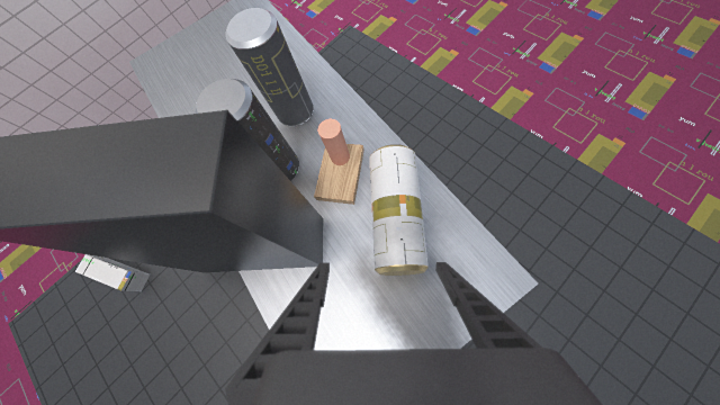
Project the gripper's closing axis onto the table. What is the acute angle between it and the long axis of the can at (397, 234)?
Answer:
Roughly 89 deg.
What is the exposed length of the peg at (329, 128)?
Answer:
Roughly 0.061m.
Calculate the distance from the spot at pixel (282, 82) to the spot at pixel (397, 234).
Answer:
Roughly 0.211m.
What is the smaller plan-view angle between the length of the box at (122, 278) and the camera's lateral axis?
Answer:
Roughly 18 deg.
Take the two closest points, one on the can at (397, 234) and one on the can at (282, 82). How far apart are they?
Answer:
Roughly 0.118m.
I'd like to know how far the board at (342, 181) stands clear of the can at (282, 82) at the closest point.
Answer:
Roughly 0.051m.
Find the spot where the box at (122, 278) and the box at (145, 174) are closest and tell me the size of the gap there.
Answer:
Roughly 0.071m.
